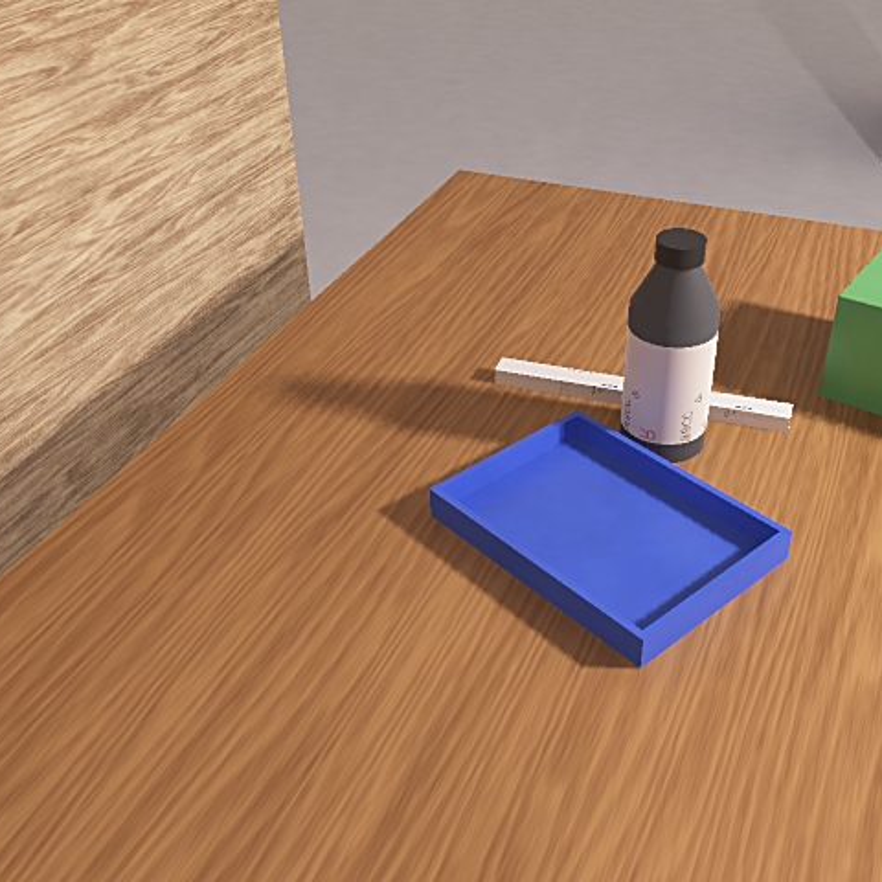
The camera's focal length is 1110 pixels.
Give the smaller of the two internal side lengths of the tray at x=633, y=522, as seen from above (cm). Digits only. 11.6
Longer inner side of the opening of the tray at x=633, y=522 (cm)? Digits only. 15.9
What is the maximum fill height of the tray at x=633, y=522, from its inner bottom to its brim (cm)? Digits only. 1.5
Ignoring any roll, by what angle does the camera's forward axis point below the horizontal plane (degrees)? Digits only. 35
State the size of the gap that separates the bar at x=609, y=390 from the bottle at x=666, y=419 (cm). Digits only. 0.4
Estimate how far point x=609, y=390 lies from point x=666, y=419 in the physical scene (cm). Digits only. 8.1
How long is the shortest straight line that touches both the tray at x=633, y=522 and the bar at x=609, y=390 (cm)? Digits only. 4.5
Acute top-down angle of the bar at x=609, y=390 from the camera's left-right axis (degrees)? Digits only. 20
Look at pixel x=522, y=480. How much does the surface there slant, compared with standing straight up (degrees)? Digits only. 90
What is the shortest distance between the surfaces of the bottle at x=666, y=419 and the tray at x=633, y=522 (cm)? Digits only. 1.1
